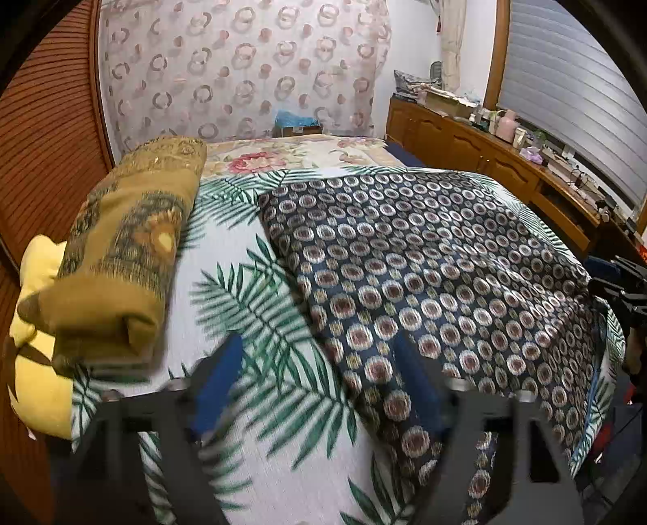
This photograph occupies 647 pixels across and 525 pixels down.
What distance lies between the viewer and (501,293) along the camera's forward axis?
17.0 centimetres

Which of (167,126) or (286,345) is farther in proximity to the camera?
(167,126)

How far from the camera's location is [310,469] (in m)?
0.096

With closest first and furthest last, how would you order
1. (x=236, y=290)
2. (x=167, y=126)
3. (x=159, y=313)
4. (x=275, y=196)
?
(x=159, y=313) → (x=236, y=290) → (x=275, y=196) → (x=167, y=126)

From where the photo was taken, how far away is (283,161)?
1.000 meters

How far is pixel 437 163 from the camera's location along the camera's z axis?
158.9 cm

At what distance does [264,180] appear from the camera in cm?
29.6

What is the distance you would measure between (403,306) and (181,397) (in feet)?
0.457

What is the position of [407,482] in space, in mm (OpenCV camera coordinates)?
(45, 113, 87)

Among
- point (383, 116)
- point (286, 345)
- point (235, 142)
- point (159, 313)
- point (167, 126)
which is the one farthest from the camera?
point (383, 116)

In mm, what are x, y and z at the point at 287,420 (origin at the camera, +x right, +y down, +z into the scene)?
(-19, 84, 115)

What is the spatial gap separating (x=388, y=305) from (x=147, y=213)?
18.1cm

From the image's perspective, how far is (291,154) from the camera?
1069 mm

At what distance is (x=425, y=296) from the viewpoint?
0.167m

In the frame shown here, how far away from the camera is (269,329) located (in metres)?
0.155

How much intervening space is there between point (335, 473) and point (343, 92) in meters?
2.198

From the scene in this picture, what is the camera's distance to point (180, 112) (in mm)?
1382

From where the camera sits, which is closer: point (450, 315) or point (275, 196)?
point (450, 315)

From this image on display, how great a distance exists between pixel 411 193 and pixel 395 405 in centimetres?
22.2

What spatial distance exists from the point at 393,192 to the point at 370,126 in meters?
2.086

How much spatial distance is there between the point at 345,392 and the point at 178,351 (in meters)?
0.107

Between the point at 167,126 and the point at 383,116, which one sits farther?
the point at 383,116

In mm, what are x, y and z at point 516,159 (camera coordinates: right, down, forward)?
(1079, -591, 1015)
